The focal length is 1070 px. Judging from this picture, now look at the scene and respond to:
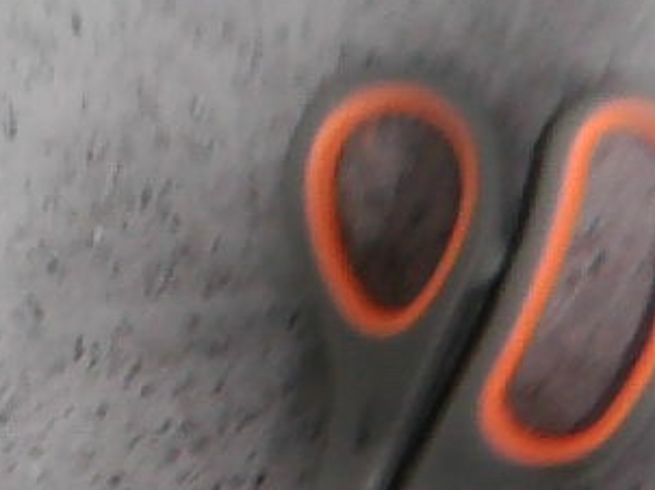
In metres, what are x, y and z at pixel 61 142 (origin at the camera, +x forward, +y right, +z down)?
(0.218, -0.051, -0.020)

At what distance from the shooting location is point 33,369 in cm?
21.9

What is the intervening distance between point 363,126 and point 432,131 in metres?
0.013

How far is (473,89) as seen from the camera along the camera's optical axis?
197 mm

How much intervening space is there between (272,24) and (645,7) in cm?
6.9

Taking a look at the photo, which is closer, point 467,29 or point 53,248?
point 467,29

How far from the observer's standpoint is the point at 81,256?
21.7 cm

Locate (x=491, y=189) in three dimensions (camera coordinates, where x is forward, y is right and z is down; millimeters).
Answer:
(186, 29, -10)

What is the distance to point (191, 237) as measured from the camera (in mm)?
211

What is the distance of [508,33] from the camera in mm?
195

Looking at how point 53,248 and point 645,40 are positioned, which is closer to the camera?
point 645,40

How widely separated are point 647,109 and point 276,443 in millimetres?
93

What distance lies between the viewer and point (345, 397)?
192 mm

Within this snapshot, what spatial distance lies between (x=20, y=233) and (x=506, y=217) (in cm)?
9.7

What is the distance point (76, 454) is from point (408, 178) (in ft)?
0.281

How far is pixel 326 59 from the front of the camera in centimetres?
20.5

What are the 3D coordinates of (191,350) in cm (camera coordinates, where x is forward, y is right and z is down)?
(21.0, -2.6, 2.1)

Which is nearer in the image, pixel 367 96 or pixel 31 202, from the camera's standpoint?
pixel 367 96

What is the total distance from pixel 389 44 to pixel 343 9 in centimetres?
1.1

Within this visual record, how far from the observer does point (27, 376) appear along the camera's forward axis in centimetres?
21.9

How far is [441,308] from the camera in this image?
0.187 meters
